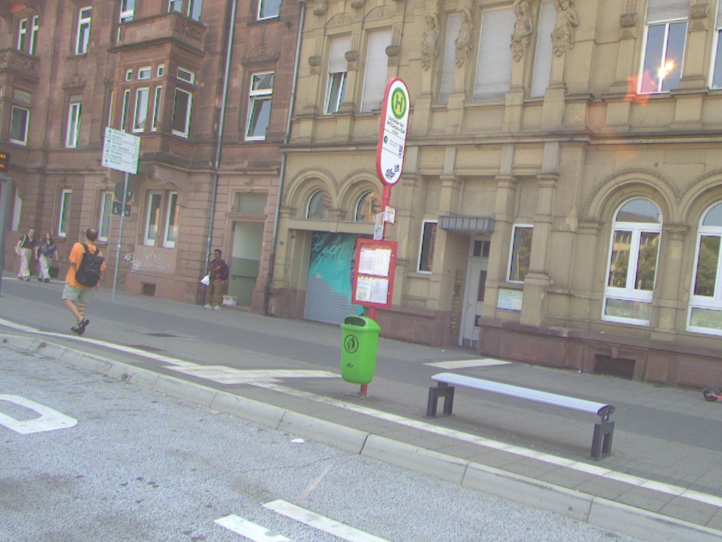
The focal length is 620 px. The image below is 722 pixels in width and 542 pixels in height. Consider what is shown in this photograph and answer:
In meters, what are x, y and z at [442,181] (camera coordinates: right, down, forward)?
(2.03, -2.13, 15.40)

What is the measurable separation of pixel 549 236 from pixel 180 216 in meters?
16.5

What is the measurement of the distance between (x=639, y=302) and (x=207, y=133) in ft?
47.7

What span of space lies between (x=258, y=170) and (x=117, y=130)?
6.08 meters

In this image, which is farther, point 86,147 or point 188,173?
point 86,147

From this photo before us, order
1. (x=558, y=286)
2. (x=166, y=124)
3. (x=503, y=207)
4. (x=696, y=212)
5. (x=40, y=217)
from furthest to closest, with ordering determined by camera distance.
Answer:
1. (x=40, y=217)
2. (x=166, y=124)
3. (x=503, y=207)
4. (x=558, y=286)
5. (x=696, y=212)

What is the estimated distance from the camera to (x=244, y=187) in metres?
20.1

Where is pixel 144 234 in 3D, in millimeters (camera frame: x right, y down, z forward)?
(-7427, -1177, 23283)

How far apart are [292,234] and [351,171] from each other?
9.18ft

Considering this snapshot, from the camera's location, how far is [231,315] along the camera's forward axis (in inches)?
714

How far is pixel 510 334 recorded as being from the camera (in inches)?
526

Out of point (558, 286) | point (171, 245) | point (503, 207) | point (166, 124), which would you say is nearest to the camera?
point (558, 286)

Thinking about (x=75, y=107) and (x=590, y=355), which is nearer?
(x=590, y=355)

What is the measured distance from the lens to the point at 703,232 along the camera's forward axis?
11684mm

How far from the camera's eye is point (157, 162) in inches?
804

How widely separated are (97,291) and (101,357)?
316 centimetres

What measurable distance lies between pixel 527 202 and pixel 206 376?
29.0ft

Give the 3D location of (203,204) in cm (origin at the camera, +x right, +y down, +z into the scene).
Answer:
(-490, -201, 2090)

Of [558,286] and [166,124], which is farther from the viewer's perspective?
[166,124]

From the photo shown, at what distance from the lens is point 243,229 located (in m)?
20.9

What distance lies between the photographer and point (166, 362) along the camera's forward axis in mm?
8341

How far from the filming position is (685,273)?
11.7m

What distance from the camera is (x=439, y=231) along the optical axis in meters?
14.9
